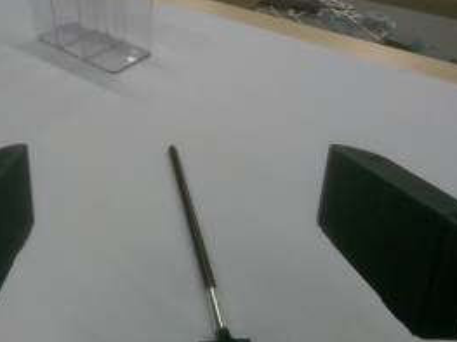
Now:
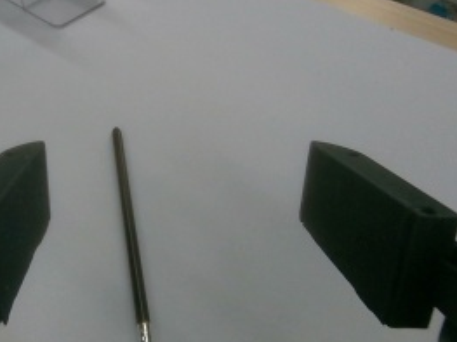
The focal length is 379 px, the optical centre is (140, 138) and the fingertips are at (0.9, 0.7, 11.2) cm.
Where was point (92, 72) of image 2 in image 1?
[146, 105]
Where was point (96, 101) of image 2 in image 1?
[151, 127]
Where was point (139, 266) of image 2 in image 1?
[204, 250]
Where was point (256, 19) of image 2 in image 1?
[283, 63]
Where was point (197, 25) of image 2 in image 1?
[233, 69]
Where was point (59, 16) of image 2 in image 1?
[115, 64]
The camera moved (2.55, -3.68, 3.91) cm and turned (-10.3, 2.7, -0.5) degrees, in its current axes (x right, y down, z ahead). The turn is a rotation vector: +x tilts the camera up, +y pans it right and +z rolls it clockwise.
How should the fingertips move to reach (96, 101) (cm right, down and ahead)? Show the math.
Match in image 1: (151, 127)
Lens distortion: small
Corrected for the turn = (151, 127) rotated by (10.3, -2.7, 0.5) degrees = (134, 58)
Disparity in y = 58 - 101 = -43 px
Pixels from centre = 58 - 138 = -80 px
Depth = (focal length · move down - pixels from centre · move ahead) / disparity = (379 · (-3.68) - (-80) · 3.91) / (-43) = (-1394.72 - (-312.8)) / (-43) = -1081.92 / (-43) = 25.2 cm
Right of the camera = (x - centre x) · depth / focal length = (96 - 140) · 25.2 / 379 = -2.9 cm
Down from the camera = (y - centre y) · depth / focal length = (101 - 138) · 25.2 / 379 = -2.5 cm
Offset = (right, down, depth) - fingertips = (-2.9, -2.5, 25.2) - (0.9, 0.7, 11.2) = (-3.8, -3.2, 14.0) cm
Is that point where the fingertips would close? no
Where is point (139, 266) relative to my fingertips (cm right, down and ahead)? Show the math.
Match in image 1: (204, 250)
Lens distortion: small
Corrected for the turn = (204, 250) rotated by (10.3, -2.7, 0.5) degrees = (183, 179)
Disparity in y = 179 - 266 = -87 px
Pixels from centre = 179 - 138 = 41 px
Depth = (focal length · move down - pixels from centre · move ahead) / disparity = (379 · (-3.68) - 41 · 3.91) / (-87) = (-1394.72 - 160.31) / (-87) = -1555.03 / (-87) = 17.9 cm
Right of the camera = (x - centre x) · depth / focal length = (139 - 140) · 17.9 / 379 = 0.0 cm
Down from the camera = (y - centre y) · depth / focal length = (266 - 138) · 17.9 / 379 = 6.0 cm
Offset = (right, down, depth) - fingertips = (0.0, 6.0, 17.9) - (0.9, 0.7, 11.2) = (-0.9, 5.3, 6.7) cm
Is that point where the fingertips would close? no
